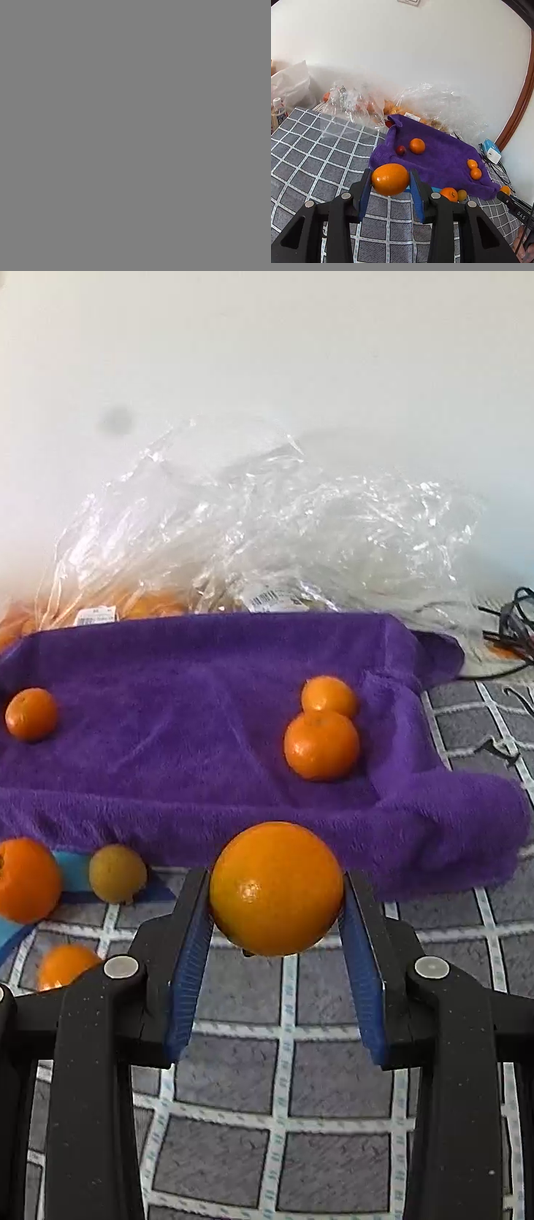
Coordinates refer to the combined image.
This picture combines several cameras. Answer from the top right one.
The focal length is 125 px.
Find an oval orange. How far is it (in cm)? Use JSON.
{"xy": [390, 179], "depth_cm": 10.1}
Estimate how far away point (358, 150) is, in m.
0.262
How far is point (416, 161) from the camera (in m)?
0.290
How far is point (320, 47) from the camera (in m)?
0.363
